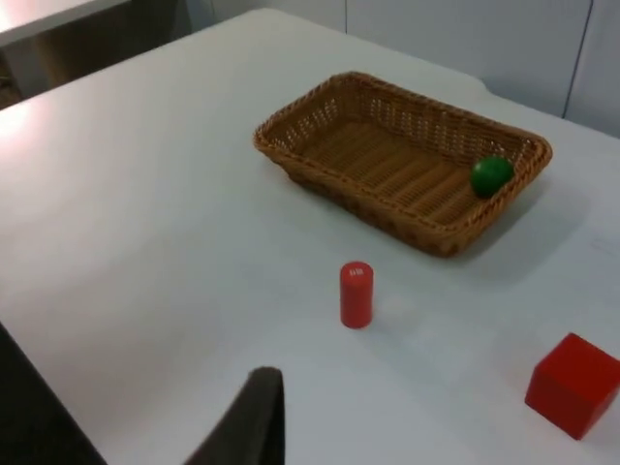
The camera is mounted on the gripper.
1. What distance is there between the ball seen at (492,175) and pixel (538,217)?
74 millimetres
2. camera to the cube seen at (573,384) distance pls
It's 418 millimetres away.
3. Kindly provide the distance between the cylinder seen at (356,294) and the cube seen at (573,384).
Roughly 175 millimetres.
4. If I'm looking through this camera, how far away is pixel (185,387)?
492 millimetres from the camera.
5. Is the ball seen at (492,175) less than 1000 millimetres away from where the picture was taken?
Yes.
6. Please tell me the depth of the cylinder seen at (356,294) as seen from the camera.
Roughly 498 millimetres from the viewpoint.
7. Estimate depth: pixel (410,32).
Looks like 929 millimetres.
